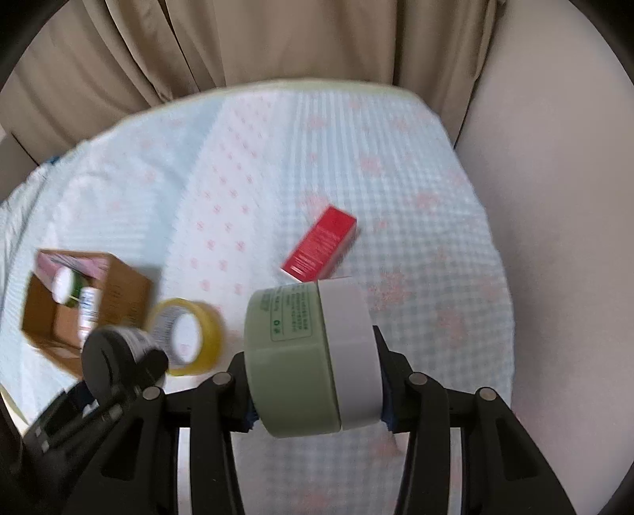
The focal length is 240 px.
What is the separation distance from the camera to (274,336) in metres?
0.08

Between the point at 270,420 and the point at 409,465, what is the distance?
47mm

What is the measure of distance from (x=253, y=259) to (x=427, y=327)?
0.23 metres

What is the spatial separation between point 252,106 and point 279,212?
30.9 centimetres

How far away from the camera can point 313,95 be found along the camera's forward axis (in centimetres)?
43.9

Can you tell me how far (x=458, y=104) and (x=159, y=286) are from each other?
2.631 ft

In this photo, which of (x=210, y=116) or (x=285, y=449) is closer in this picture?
(x=285, y=449)

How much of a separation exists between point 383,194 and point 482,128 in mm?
452

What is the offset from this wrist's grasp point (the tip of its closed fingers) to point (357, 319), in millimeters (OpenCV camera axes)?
(13, -18, -48)

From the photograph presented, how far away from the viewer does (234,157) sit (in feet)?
1.21

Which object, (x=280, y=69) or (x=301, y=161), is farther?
(x=280, y=69)

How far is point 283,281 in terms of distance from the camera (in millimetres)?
285

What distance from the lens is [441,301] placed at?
0.27 m

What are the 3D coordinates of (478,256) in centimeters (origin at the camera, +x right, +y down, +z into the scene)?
(22.8, -1.5, 28.8)

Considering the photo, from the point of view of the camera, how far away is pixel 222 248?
30.3 centimetres

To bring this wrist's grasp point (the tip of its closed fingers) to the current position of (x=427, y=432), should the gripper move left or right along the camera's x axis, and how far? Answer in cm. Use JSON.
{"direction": "right", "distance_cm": 2.9}

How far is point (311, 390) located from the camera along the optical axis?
0.227 ft

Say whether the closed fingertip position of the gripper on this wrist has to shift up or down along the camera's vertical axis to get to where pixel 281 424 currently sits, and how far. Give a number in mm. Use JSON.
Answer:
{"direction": "down", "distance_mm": 17}

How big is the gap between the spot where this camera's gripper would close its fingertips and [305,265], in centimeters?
13.2

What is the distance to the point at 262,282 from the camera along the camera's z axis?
0.28 metres

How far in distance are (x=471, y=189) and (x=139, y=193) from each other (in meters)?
0.60

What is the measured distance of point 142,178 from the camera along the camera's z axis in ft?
1.22

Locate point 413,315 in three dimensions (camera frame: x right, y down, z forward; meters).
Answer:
(0.111, 0.055, 0.262)

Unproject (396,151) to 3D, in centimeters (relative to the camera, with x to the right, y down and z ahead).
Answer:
(13.7, -19.9, 36.7)

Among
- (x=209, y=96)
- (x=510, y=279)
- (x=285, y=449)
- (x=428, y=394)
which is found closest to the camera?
(x=428, y=394)

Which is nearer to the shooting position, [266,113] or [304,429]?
[304,429]

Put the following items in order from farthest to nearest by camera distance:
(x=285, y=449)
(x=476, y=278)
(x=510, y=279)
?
1. (x=510, y=279)
2. (x=476, y=278)
3. (x=285, y=449)
